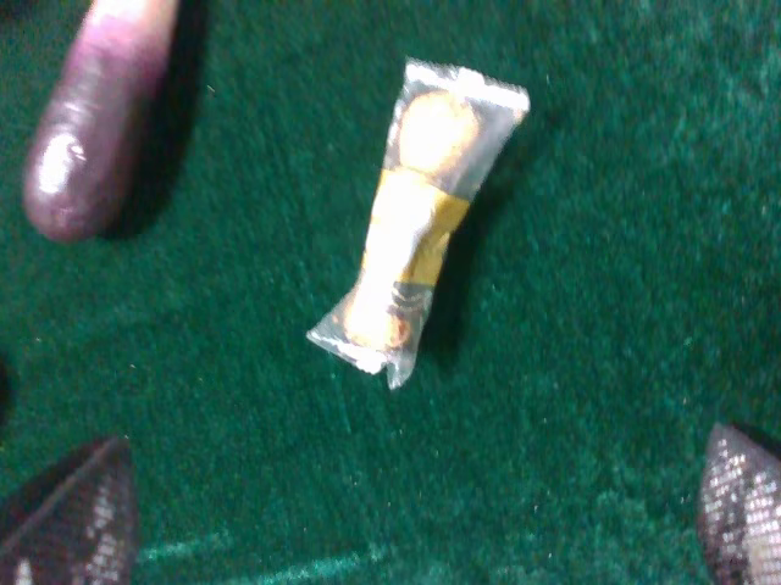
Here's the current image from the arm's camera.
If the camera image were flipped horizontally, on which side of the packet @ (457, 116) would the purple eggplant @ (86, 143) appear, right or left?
right
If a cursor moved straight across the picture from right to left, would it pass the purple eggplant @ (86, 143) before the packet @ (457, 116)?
no
